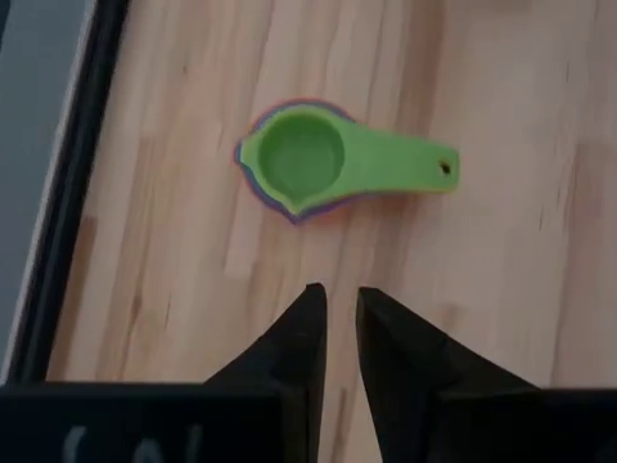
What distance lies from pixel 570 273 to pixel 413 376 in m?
0.30

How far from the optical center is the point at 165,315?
33.2 centimetres

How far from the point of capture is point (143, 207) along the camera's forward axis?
1.129 ft

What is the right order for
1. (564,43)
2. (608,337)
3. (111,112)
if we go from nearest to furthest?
(608,337) < (564,43) < (111,112)

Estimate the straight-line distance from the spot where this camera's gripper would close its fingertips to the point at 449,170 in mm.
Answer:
184

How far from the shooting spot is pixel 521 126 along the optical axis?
1.048 ft

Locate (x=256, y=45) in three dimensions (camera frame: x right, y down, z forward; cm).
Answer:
(-4.4, -15.6, 35.1)

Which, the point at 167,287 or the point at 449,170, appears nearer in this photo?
the point at 449,170

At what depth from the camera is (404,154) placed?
26.0cm

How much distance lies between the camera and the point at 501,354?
302mm

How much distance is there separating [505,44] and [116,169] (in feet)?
1.09

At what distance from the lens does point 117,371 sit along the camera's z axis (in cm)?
33.0

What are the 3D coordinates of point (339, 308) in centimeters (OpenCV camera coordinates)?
(2.4, 5.8, 31.8)

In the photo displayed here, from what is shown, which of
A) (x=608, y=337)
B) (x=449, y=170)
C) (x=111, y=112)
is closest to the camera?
(x=449, y=170)

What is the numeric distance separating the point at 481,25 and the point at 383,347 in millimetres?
338

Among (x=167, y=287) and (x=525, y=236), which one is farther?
(x=167, y=287)

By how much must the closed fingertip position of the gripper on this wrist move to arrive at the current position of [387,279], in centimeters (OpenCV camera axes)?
(5.0, 1.7, 20.8)

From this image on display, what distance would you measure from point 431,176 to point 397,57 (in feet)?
0.43

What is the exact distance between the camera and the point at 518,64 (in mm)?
325

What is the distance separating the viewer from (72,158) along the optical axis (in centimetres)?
34.3

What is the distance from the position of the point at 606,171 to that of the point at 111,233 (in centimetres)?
39.1

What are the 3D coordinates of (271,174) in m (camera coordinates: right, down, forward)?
(-0.024, -0.037, 0.270)

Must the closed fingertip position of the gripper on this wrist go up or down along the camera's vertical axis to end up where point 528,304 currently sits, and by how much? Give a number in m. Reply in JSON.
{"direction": "down", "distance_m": 0.033}

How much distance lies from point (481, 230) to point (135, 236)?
0.900 ft

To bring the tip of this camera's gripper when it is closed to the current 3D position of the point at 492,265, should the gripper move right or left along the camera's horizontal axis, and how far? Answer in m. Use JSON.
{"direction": "right", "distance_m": 0.128}

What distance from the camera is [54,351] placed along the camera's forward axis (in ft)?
1.11
